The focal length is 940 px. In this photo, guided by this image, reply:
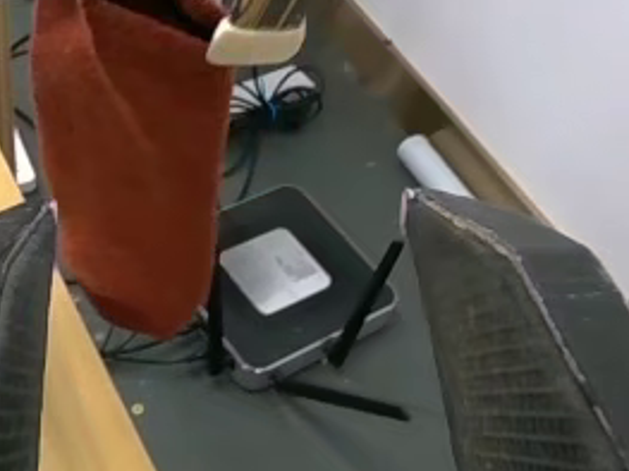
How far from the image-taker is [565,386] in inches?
2.88

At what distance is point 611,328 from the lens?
0.249ft

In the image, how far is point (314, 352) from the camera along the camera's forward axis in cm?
107.6

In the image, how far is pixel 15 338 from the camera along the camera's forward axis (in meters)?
0.075

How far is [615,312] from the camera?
78 millimetres

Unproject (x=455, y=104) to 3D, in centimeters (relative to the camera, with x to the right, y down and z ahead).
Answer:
(19.3, -18.7, 134.8)

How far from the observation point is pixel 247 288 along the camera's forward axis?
1097 millimetres

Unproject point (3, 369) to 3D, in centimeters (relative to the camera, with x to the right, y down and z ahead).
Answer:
(-2.4, 1.0, 7.1)

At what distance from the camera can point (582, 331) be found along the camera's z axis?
76 mm

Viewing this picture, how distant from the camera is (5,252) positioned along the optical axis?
0.269ft

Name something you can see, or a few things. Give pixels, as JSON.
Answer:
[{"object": "rust-red sock", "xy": [142, 156]}]
